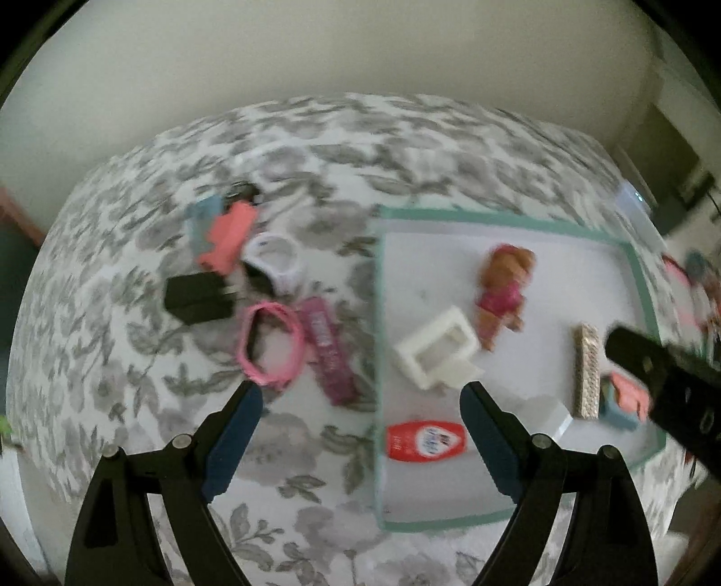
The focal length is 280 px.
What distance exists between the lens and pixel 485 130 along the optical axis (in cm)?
29.6

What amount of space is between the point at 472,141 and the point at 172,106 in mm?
563

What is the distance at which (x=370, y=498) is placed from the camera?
161mm

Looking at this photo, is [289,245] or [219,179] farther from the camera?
[219,179]

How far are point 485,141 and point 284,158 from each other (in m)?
0.255

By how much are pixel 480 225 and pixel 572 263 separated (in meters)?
0.111

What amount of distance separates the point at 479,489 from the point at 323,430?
0.123 m

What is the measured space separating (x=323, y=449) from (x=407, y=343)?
0.096m

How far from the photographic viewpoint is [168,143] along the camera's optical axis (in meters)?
0.352

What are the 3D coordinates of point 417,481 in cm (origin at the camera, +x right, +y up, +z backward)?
(4.0, -11.8, -16.2)

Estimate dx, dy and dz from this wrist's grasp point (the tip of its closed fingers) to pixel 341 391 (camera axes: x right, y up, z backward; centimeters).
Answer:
(-1.2, -2.1, -5.3)

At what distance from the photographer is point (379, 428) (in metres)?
0.156

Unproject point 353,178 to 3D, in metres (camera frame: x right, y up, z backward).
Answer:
(-0.006, 0.135, -0.263)

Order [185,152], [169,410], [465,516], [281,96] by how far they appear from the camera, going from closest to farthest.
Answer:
[465,516], [169,410], [185,152], [281,96]

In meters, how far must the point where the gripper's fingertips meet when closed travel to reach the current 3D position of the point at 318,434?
0.079

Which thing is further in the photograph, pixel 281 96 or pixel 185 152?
pixel 281 96

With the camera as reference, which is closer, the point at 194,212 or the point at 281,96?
the point at 194,212

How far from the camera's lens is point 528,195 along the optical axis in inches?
9.86

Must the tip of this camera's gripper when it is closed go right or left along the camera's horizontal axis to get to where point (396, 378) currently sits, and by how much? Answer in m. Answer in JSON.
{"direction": "right", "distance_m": 0.026}

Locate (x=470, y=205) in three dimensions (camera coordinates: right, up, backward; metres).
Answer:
(0.110, 0.103, -0.245)

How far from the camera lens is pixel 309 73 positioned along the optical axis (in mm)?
335

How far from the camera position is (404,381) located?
0.618 ft

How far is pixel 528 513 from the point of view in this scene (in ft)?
0.139

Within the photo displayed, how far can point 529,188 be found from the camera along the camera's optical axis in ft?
0.828

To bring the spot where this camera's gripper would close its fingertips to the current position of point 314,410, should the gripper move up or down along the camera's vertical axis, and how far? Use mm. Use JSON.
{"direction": "down", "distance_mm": 37}

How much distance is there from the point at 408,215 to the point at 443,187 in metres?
0.079

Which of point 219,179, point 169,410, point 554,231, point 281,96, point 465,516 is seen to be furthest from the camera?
point 281,96
